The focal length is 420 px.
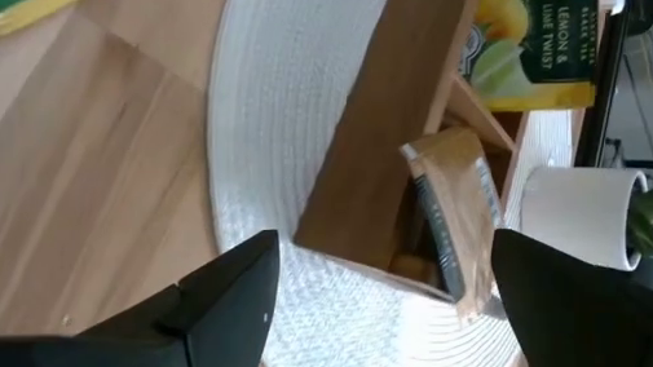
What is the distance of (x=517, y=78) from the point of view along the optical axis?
0.653 ft

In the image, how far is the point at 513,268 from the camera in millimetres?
92

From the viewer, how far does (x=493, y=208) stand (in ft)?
0.575

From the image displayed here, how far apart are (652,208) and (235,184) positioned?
0.968ft

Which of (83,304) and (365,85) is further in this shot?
(365,85)

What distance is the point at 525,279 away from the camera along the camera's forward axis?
0.284 ft

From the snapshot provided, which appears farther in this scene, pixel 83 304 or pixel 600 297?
pixel 83 304

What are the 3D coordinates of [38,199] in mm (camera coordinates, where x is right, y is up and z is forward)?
(-78, -4, 118)

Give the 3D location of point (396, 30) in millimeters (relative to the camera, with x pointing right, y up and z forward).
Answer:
(34, 75, 201)

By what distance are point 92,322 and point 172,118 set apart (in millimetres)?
67

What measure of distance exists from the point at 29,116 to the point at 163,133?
35 mm

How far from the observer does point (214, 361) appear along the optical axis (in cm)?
6.9

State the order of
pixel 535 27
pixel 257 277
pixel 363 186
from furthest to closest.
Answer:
pixel 535 27, pixel 363 186, pixel 257 277

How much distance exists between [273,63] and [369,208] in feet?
0.222

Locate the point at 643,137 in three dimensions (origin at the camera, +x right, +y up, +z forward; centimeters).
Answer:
(260.4, 37.6, 325.1)

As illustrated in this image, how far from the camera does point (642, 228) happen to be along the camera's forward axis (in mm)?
281

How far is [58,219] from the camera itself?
121 millimetres

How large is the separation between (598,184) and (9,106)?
0.333 m

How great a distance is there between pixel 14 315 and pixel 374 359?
15.6 centimetres

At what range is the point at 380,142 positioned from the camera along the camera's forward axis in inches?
6.98

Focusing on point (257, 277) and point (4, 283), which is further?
point (4, 283)

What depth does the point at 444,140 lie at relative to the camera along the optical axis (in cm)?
15.7

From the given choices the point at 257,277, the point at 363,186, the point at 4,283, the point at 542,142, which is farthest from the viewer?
the point at 542,142
